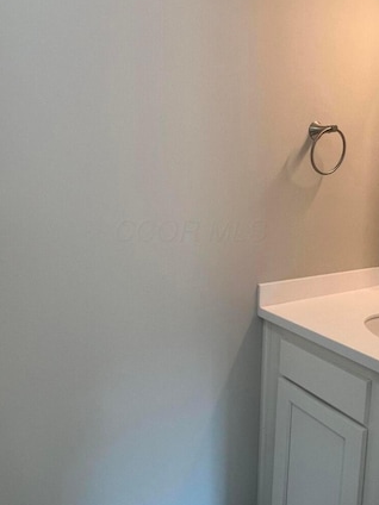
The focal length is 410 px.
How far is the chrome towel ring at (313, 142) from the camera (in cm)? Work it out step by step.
Opposite edges: (327, 124), (327, 177)
Physical span ~ 18.2 cm
Span in pixels = 177 - 124 = 53 px
Depth = focal length * physical span / span in pixels = 410 * 18.2 / 53 = 140.8 cm
